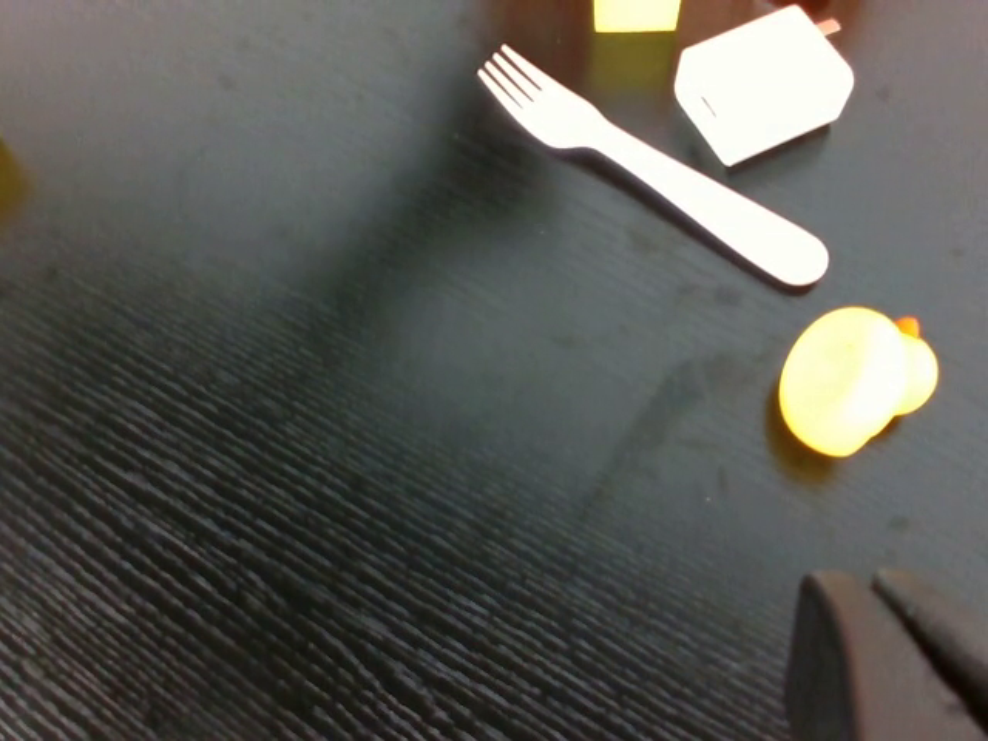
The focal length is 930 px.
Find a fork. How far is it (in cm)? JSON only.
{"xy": [550, 111], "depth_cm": 38.8}
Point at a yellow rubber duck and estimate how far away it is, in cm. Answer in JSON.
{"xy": [859, 371], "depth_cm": 30.1}
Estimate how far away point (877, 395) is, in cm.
29.9
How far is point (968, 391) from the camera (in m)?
0.34
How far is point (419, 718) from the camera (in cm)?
29.7
